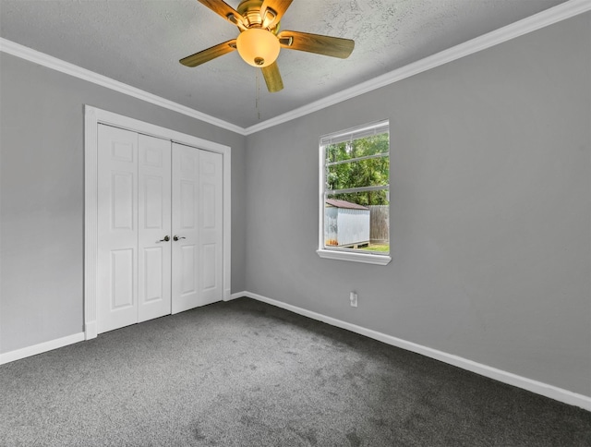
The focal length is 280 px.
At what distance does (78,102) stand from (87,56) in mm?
457

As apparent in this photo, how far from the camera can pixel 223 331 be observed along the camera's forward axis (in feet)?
9.57

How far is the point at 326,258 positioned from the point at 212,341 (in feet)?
4.81

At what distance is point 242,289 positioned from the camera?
420 centimetres

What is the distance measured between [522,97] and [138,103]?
3.54 m

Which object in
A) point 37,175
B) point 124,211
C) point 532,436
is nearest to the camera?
point 532,436

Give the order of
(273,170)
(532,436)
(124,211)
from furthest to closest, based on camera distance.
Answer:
(273,170) → (124,211) → (532,436)

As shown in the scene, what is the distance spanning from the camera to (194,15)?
1888mm

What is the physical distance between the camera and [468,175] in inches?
86.4

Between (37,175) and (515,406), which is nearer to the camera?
(515,406)

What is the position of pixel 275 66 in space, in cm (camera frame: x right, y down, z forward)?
(-14, -110, 194)

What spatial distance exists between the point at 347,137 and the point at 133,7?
6.90ft

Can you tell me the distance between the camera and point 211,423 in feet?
5.25

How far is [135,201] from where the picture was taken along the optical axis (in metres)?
3.04

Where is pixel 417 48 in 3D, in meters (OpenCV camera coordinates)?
(0.99, -1.42, 2.24)

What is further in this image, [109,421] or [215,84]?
[215,84]

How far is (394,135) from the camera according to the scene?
2619 millimetres

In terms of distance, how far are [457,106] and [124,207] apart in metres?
3.34

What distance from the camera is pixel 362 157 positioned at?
2934mm

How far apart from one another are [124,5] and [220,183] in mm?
2250

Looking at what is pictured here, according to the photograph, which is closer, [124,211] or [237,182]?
[124,211]

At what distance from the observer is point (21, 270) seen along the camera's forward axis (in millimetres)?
2307

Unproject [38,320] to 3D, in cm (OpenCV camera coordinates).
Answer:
(-224, 84, 240)
